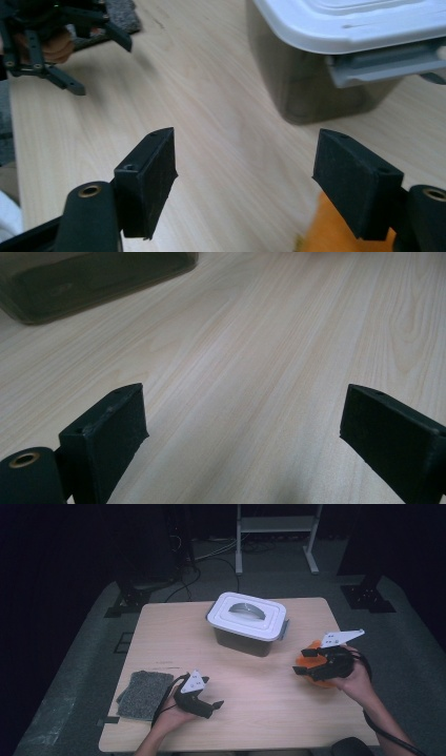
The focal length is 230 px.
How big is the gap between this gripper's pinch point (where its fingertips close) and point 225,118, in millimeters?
178

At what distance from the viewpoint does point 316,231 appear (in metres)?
0.20

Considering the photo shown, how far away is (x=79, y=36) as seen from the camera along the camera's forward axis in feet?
0.98

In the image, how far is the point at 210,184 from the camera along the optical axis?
0.24 meters

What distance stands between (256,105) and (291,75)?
0.09 meters

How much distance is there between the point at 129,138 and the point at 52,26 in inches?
6.28

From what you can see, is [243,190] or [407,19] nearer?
[407,19]

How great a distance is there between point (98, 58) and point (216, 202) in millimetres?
320

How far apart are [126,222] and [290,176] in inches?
7.78

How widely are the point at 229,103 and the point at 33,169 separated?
0.25 meters

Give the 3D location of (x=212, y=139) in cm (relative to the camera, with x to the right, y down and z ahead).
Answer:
(-1.2, 1.6, 27.3)

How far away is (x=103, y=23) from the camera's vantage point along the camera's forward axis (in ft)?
0.97

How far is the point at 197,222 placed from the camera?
0.715 ft

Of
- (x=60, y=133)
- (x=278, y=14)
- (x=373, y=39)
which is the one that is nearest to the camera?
(x=373, y=39)

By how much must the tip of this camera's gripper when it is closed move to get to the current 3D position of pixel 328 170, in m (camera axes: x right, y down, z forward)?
(0.033, 0.011, -0.022)

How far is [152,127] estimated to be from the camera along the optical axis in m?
0.29

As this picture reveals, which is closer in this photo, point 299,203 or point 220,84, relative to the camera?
point 299,203

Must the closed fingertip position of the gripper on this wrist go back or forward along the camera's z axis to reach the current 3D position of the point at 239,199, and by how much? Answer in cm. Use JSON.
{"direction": "forward", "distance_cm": 11.5}

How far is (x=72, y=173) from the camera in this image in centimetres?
25.9

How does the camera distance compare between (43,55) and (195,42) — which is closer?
(43,55)

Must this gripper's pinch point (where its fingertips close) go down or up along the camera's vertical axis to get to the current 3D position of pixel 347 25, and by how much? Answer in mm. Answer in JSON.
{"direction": "up", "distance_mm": 80}

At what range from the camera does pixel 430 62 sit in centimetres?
16.7

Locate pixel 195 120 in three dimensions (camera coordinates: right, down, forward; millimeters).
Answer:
(-35, -7, 292)

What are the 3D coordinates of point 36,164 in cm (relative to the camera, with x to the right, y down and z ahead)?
(-22.1, 4.6, 26.9)

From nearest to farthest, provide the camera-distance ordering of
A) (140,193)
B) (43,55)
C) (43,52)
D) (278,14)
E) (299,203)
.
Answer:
(140,193) < (278,14) < (299,203) < (43,55) < (43,52)

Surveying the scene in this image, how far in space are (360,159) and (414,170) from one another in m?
0.22

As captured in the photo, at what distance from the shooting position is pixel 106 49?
0.40m
